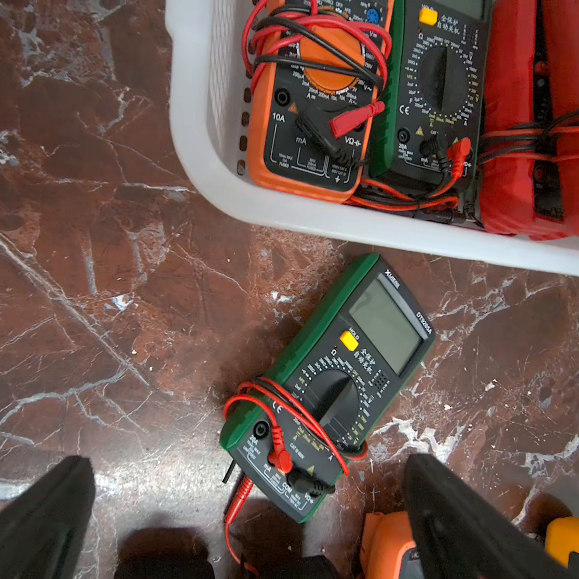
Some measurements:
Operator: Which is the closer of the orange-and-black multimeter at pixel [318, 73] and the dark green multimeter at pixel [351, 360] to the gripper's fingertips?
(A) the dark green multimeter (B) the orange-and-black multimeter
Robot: A
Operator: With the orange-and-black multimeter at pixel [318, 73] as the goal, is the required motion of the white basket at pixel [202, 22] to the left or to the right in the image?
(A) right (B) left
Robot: A
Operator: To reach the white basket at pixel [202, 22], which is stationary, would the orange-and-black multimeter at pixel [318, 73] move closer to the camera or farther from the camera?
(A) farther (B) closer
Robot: B
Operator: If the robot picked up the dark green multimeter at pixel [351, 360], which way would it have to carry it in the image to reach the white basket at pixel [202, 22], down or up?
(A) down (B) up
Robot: B
